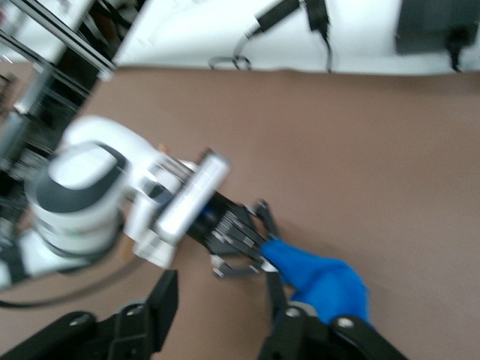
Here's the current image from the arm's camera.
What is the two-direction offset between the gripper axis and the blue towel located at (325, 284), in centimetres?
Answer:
right 9.8, down 6.2
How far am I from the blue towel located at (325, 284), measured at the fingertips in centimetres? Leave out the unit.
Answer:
17.1
